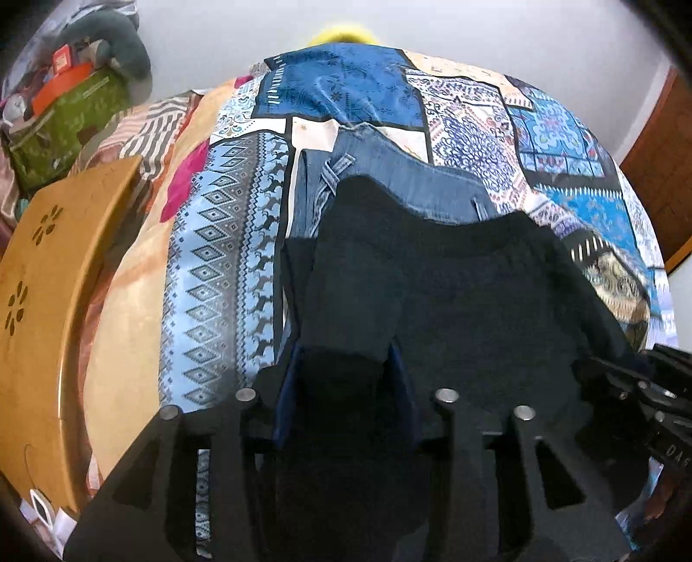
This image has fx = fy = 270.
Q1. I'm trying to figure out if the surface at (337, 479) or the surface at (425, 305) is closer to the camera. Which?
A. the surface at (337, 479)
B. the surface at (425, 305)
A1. A

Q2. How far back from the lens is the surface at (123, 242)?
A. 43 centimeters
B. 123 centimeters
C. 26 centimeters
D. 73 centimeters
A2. C

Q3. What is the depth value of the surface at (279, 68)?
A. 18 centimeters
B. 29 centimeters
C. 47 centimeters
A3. B

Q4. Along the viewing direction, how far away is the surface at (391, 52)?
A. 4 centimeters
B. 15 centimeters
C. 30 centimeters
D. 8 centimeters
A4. C

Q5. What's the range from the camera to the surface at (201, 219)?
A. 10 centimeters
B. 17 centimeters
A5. B

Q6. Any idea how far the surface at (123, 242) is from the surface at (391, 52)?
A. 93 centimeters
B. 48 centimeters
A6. B

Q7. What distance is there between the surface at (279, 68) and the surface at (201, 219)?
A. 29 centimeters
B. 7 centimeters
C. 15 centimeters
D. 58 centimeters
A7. A

